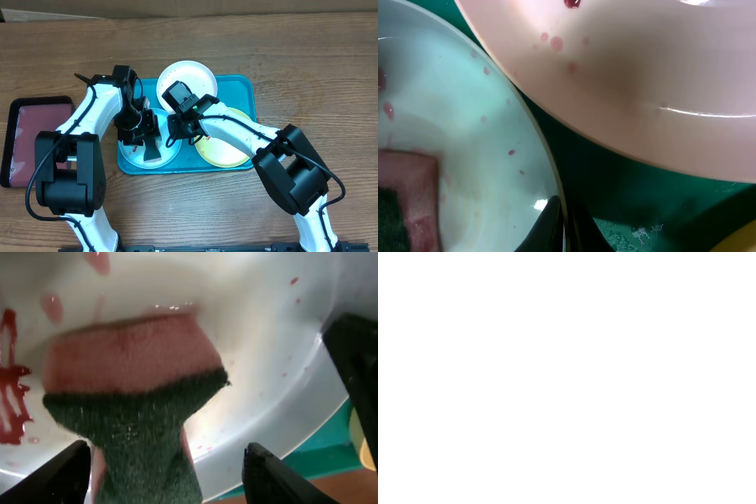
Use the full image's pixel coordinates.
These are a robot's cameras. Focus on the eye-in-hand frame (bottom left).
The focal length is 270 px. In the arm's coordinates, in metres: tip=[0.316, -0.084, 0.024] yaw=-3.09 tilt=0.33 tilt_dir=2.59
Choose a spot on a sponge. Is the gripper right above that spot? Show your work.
Sponge: at (136, 365)
Going straight down, the gripper lands at: (164, 454)
Offset right in the picture ≈ -0.006 m
Offset up in the picture ≈ 0.032 m
Picture right, in the arm's axes = (cos(yaw), sin(yaw)) = (cos(-3.09), sin(-3.09)) = (-0.999, -0.052)
Picture up, in the arm's axes = (-sin(yaw), cos(yaw)) = (0.052, -0.999)
Move = offset right × picture right + offset up × picture up = -0.006 × (-0.999, -0.052) + 0.032 × (0.052, -0.999) = (0.008, -0.032) m
Target = tip + move = (0.316, -0.084) + (0.008, -0.032) = (0.324, -0.116) m
Distance to move = √(0.008² + (-0.032)²) = 0.033 m
Lined up (within 0.02 m)? 0.033 ≥ 0.02, so no
